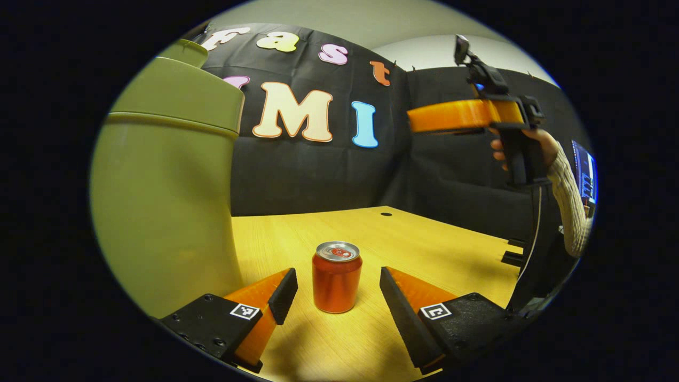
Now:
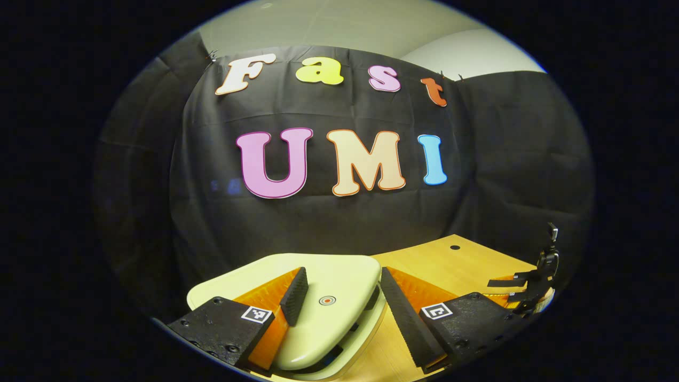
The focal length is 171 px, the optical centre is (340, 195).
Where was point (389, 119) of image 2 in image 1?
[327, 83]
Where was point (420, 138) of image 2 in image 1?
[355, 104]
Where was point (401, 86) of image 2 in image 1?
[348, 62]
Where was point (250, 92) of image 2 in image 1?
[214, 51]
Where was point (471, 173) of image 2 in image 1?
[406, 147]
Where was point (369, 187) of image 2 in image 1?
[292, 134]
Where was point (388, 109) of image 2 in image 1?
[329, 76]
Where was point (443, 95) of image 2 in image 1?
[389, 77]
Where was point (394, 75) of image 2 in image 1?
[344, 53]
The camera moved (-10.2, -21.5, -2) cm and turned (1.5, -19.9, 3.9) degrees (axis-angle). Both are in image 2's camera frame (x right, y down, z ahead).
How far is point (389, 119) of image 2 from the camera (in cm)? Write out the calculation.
Same point in image 1: (327, 83)
Lens distortion: too large to triangulate
Estimated depth ≈ 70.3 cm
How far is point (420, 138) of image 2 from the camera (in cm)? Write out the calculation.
Same point in image 1: (355, 104)
Lens distortion: too large to triangulate
Estimated depth ≈ 74.9 cm
